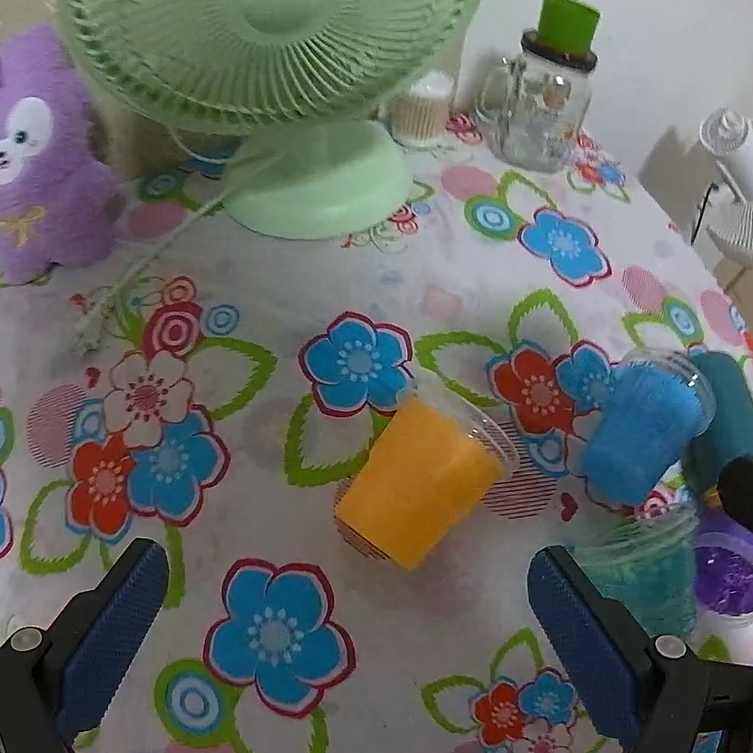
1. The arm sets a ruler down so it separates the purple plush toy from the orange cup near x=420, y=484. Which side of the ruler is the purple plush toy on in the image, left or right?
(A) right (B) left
B
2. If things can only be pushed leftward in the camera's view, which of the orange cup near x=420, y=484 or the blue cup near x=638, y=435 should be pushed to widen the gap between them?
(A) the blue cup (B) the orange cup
B
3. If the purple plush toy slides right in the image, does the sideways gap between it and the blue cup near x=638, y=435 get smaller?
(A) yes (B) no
A
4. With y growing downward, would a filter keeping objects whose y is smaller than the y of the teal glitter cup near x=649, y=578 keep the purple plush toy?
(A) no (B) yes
B
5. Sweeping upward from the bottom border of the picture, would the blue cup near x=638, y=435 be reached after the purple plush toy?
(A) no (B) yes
A
